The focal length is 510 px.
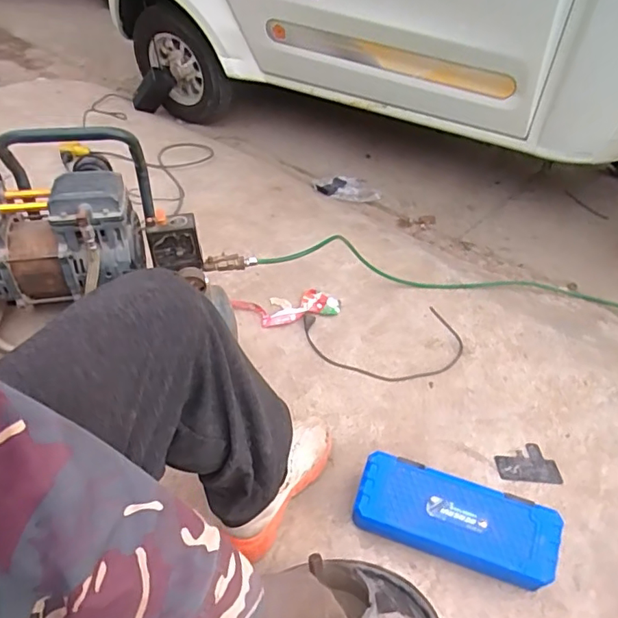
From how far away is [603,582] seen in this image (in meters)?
0.800

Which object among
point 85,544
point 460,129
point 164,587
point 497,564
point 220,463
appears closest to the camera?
point 85,544

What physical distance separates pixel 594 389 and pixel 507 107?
754mm

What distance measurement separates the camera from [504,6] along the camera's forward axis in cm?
117.3

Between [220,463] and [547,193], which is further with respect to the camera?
[547,193]

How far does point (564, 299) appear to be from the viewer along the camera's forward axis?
137.9cm

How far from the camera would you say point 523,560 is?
0.747m

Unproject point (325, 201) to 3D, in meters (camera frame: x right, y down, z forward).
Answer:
(0.051, -0.340, 1.611)

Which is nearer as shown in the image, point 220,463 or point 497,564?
point 220,463

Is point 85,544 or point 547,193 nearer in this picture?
point 85,544

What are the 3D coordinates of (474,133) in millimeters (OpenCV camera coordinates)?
(488, -516, 1495)

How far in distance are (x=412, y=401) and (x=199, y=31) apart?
4.543 ft

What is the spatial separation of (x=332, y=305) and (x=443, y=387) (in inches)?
12.73

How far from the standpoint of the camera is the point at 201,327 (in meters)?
0.490

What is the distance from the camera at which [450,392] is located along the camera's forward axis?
1.069m

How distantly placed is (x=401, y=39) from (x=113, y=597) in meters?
1.402

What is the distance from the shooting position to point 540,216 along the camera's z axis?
5.291 ft

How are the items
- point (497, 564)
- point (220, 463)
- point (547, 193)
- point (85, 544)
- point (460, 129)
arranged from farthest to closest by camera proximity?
point (547, 193) > point (460, 129) > point (497, 564) > point (220, 463) > point (85, 544)

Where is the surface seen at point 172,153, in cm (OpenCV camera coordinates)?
(-46.6, -53.4, 173.8)

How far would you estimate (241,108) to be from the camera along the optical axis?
73.61 inches

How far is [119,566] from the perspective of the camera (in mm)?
362

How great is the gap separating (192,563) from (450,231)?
1.381m

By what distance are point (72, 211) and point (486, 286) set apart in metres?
1.048
